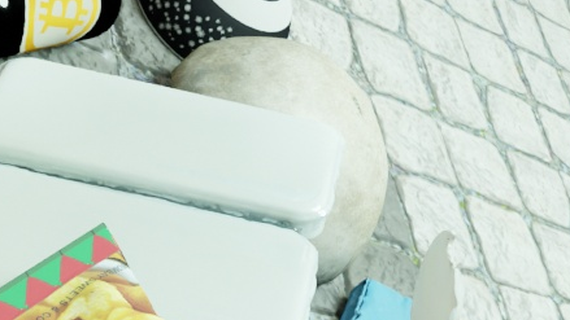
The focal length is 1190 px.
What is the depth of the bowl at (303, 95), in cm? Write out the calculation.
Edge pixels: (201, 45), (360, 255)
Actual span: about 17.1 cm
Apparent span = sqrt((360 - 201)^2 + (255 - 45)^2) = 263 px
Distance = focal length * actual span / apparent span = 1190 * 17.1 / 263 = 77.4 cm
